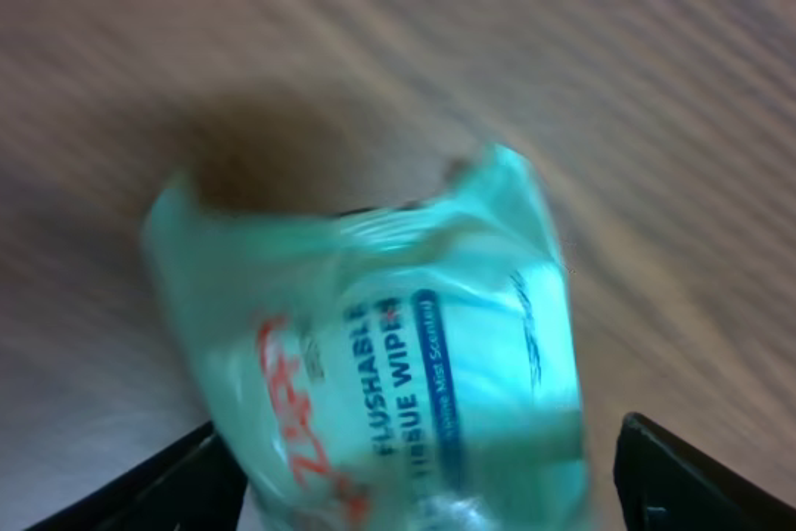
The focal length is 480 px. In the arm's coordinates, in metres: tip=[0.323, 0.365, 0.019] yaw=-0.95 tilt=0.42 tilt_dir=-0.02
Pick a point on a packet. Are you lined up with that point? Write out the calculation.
Packet: pixel (370, 323)
Where the gripper would land: (429, 439)
Gap right in the image ~ -0.012 m
Gap up in the image ~ 0.025 m
Image right, in the arm's axes = (cos(yaw), sin(yaw)) = (cos(-0.95), sin(-0.95)) = (0.582, -0.813)
Image up, in the arm's axes = (-sin(yaw), cos(yaw)) = (0.813, 0.582)
Move = gap right * image right + gap up * image up = -0.012 * (0.582, -0.813) + 0.025 * (0.813, 0.582) = (0.013, 0.024) m
Goal = tip + move = (0.323, 0.365) + (0.013, 0.024) = (0.336, 0.389) m
Distance to move = sqrt(0.013**2 + 0.024**2) = 0.027 m
Lined up (within 0.02 m)? 0.027 >= 0.02, so no
